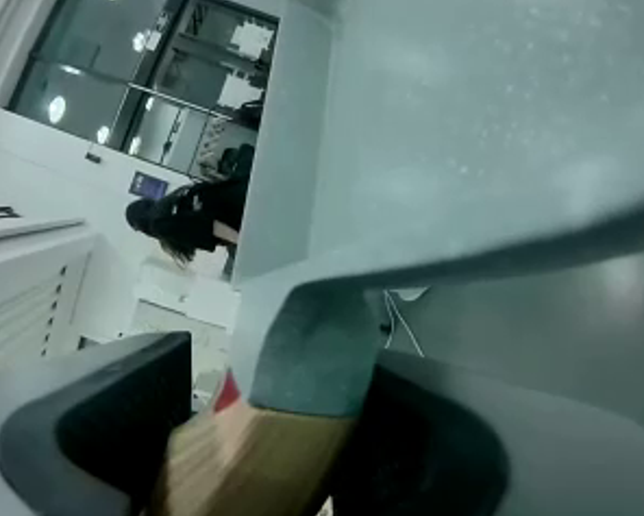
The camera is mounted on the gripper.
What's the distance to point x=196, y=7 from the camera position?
around 332.0 cm
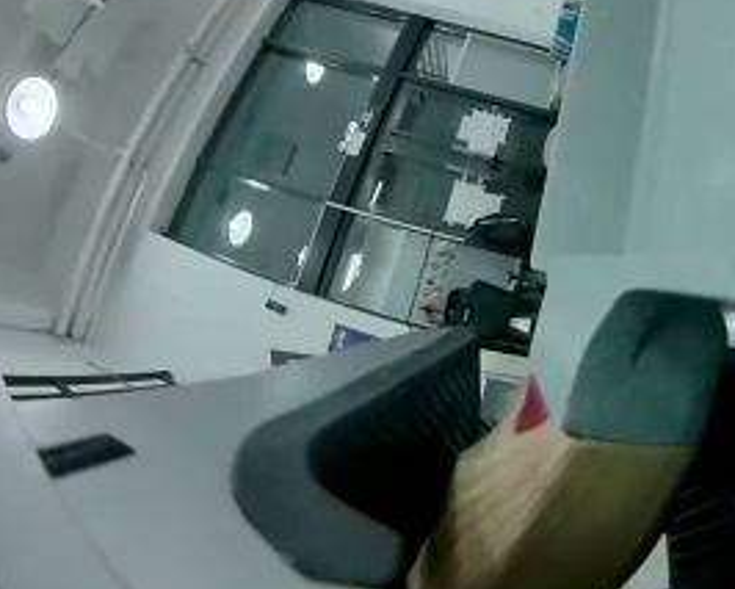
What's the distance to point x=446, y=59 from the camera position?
around 412.8 cm
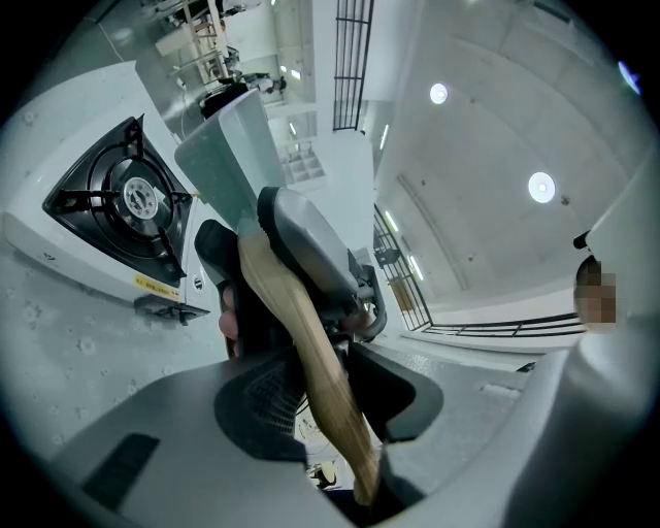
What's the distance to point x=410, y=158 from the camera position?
around 413.2 cm
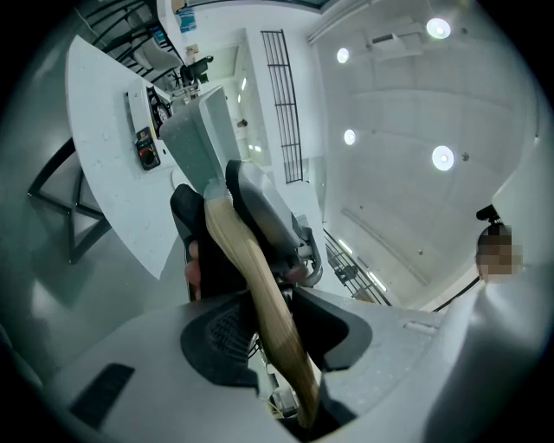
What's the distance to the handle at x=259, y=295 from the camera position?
around 8.7 cm
